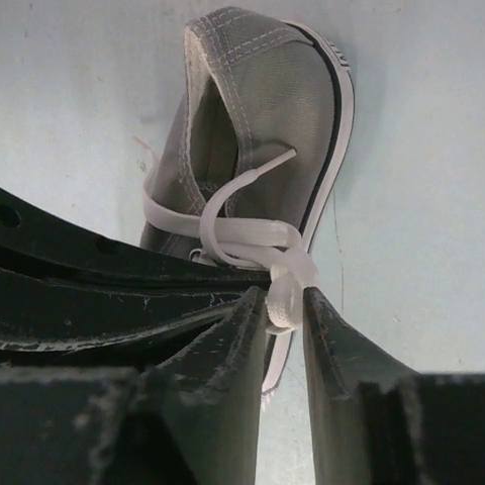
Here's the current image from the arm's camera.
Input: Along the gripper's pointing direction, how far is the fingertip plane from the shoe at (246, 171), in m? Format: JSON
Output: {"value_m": 0.06}
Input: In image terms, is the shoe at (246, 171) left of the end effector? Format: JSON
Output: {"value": true}
